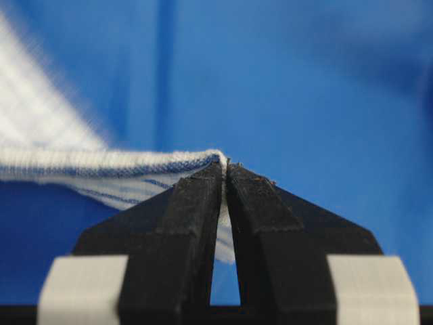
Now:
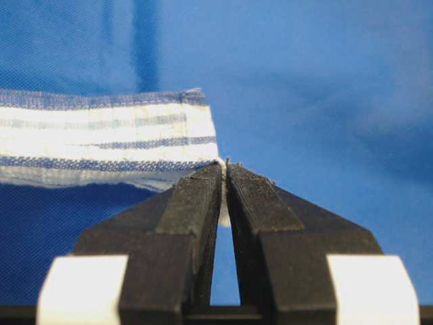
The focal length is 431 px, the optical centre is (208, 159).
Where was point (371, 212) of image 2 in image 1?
[341, 112]
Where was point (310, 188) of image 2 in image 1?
[292, 88]
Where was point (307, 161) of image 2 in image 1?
[291, 67]
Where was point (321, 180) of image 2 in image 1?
[302, 83]
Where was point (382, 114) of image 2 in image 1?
[357, 34]
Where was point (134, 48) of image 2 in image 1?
out of view
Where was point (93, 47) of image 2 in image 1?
out of view
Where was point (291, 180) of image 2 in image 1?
[278, 80]
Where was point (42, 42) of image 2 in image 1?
out of view
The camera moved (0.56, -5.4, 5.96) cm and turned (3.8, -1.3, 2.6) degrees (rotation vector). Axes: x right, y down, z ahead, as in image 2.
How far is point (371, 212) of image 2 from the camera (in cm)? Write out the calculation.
Same point in image 1: (341, 112)
Lens distortion: small
Corrected for the turn = (341, 112) rotated by (-3.8, 1.3, -2.6) degrees = (349, 134)
Shift in y = 134 - 212 = -78 px
Pixels from centre = 134 - 159 = -25 px
Depth = (focal length * move down - pixels from centre * move ahead) / shift = (431 * (-5.4) - (-25) * 5.96) / (-78) = (-2327.4 - (-149)) / (-78) = -2178.4 / (-78) = 27.9 cm
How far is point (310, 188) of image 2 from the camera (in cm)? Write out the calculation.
Same point in image 1: (292, 88)
Lens distortion: small
Corrected for the turn = (292, 88) rotated by (-3.8, 1.3, -2.6) degrees = (299, 113)
Shift in y = 113 - 188 = -75 px
Pixels from centre = 113 - 159 = -46 px
Depth = (focal length * move down - pixels from centre * move ahead) / shift = (431 * (-5.4) - (-46) * 5.96) / (-75) = (-2327.4 - (-274.16)) / (-75) = -2053.24 / (-75) = 27.4 cm
